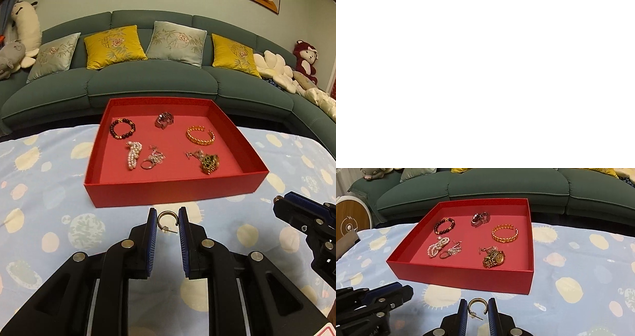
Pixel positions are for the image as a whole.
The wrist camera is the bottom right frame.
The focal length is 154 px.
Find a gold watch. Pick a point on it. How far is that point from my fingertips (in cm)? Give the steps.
Where the fingertips would meet: pixel (478, 305), depth ≈ 12.9 cm
Gold watch: pixel (494, 259), depth ≈ 25.5 cm
Forward = object depth - fingertip depth = 25.5 - 12.9 = 12.6 cm
Right of the fingertips ≈ 2.7 cm
Down from the fingertips ≈ -4.4 cm
Distance = sqrt(forward^2 + right^2 + down^2) = sqrt(12.6^2 + 2.7^2 + (-4.4)^2) = 13.6 cm
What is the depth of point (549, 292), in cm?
20.5
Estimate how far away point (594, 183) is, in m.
0.60
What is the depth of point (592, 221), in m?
0.82
